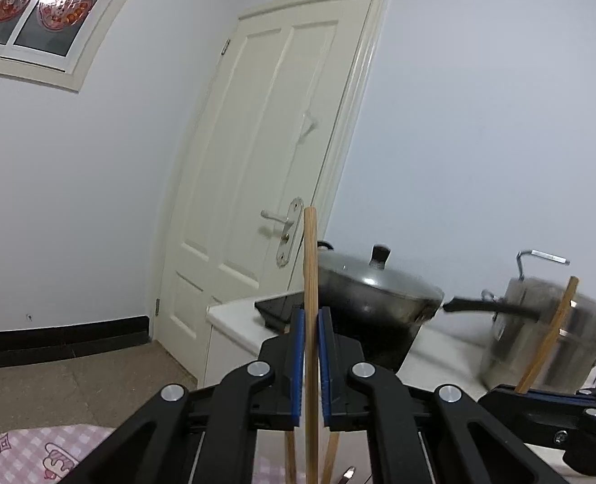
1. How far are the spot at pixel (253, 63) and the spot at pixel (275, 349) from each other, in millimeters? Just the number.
1411
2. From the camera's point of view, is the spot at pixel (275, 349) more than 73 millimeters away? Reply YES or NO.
YES.
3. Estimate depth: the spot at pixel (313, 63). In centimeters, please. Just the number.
97.2
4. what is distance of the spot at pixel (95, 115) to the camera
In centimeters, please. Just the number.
94.8
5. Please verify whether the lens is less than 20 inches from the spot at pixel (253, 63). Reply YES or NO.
NO.
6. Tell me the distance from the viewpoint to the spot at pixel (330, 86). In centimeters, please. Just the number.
92.2
